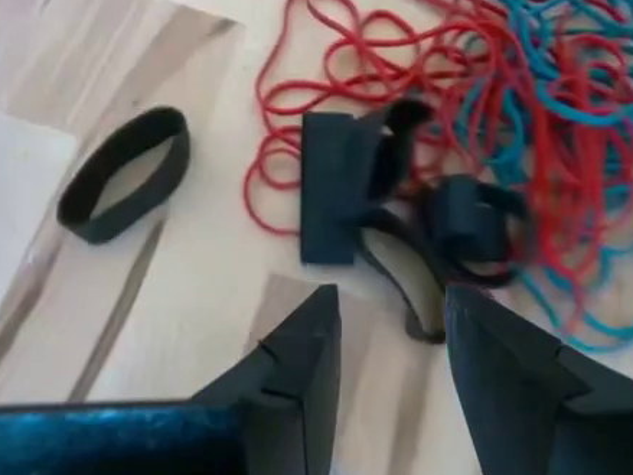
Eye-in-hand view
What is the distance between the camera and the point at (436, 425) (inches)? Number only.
6.7
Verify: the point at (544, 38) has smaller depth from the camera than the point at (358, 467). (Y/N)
N
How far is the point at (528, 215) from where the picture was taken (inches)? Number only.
6.5
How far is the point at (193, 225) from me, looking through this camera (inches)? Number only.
7.2
